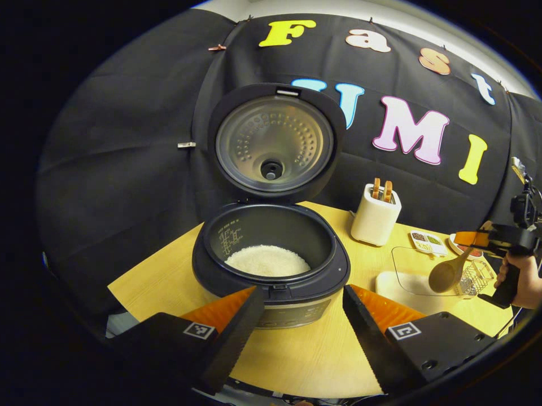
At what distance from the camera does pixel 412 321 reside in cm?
5.0

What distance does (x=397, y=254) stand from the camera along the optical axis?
437mm

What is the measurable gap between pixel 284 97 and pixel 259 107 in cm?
4.2

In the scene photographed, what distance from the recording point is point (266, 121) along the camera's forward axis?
0.267m

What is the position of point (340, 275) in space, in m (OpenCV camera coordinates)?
(0.086, 0.107, 0.202)

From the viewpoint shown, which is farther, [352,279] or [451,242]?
[451,242]

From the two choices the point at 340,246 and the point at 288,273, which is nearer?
the point at 340,246

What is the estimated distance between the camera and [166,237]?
847 millimetres

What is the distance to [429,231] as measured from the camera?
55.6cm

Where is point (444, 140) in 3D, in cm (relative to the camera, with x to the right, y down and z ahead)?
(76.1, -34.5, 47.8)

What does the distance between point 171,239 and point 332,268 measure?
94.2 cm

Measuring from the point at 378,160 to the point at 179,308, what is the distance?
870mm

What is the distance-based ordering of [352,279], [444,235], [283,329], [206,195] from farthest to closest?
[206,195]
[444,235]
[352,279]
[283,329]

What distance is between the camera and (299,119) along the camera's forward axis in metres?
0.259

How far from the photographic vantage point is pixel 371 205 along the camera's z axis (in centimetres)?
45.2

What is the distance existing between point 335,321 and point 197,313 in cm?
28.1

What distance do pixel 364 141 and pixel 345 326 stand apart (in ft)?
2.448

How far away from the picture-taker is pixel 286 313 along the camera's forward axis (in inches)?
7.07

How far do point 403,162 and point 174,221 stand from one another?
1.188 meters

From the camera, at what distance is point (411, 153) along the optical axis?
57.9 centimetres

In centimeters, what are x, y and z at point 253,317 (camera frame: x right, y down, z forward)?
(-1.8, 9.6, 10.8)

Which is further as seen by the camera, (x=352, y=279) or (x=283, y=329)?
(x=352, y=279)

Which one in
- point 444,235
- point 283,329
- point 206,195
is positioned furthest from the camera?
point 206,195
